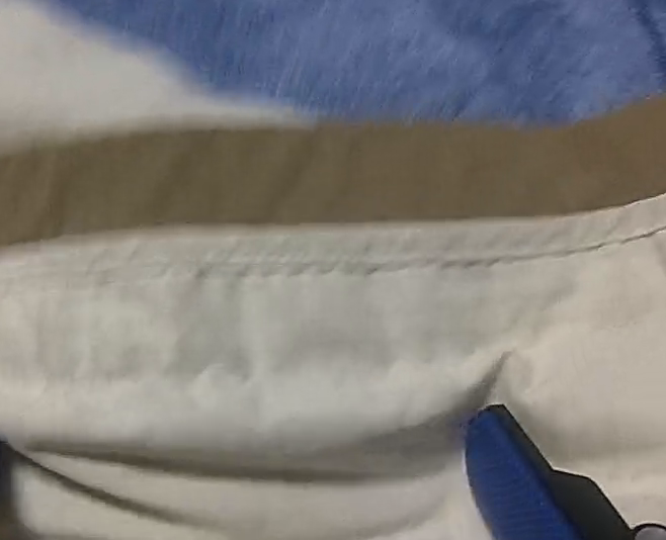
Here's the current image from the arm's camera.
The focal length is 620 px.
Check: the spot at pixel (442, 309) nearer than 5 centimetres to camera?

no

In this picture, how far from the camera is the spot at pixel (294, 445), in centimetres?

10.1 centimetres

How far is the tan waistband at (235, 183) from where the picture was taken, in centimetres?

10.8 centimetres

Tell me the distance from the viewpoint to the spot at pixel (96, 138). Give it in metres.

0.112 metres

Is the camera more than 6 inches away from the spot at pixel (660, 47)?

yes

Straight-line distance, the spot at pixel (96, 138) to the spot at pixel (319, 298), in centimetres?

5.3 centimetres

